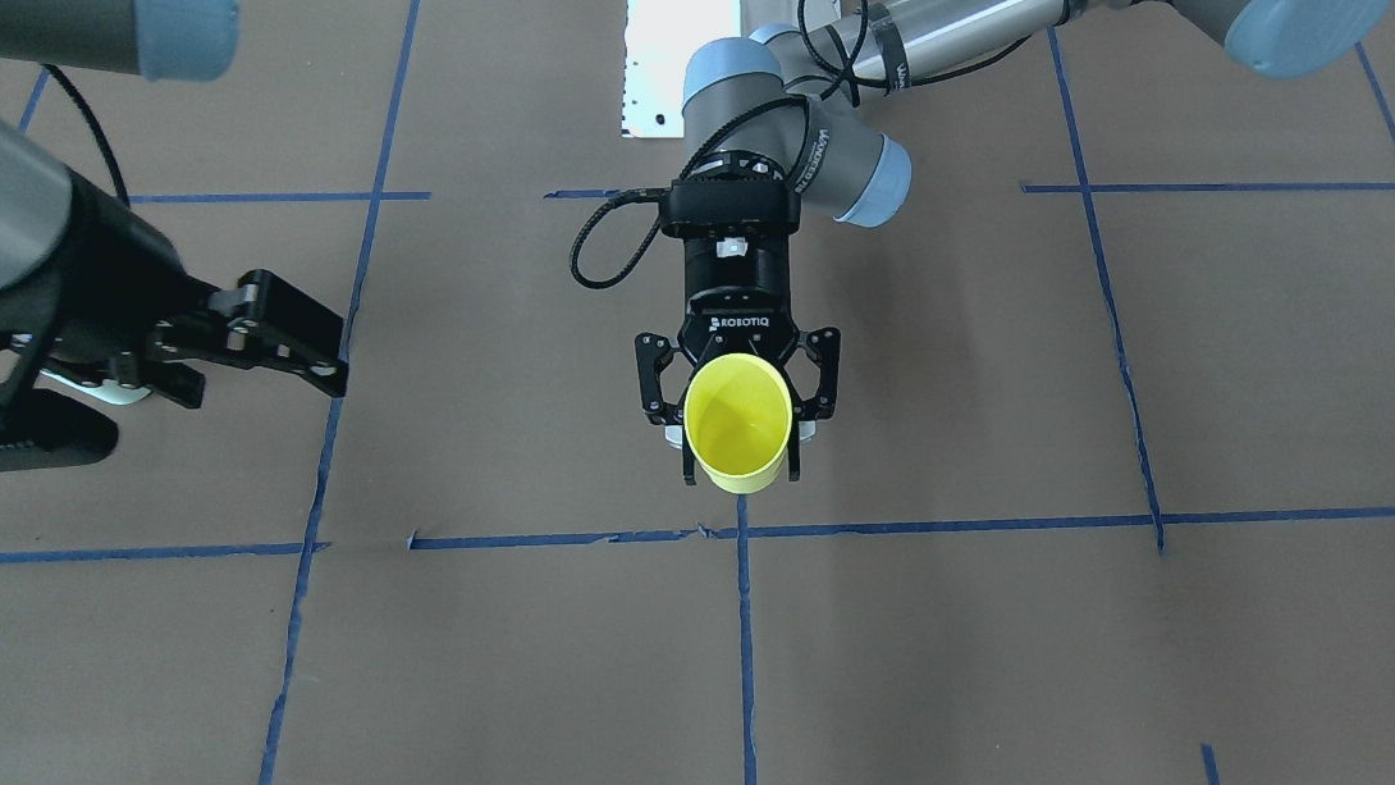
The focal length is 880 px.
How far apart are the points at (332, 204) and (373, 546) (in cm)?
40.3
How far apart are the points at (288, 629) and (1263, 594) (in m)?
0.89
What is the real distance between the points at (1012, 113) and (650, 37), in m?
0.44
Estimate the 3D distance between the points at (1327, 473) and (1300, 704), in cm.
23.9
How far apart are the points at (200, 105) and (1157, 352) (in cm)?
110.4
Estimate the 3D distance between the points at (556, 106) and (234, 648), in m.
0.66
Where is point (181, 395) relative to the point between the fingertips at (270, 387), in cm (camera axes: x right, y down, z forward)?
-4.4, 0.5, -1.2
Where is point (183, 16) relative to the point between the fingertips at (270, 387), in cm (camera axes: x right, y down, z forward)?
2.2, -17.0, -10.4
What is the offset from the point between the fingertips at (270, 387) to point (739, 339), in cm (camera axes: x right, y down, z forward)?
26.9, -3.6, 8.8
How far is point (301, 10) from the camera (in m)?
1.07
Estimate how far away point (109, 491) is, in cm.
82.3
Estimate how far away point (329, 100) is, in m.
1.02
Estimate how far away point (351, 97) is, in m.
1.02
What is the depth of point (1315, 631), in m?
0.82
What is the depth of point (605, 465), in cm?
85.7
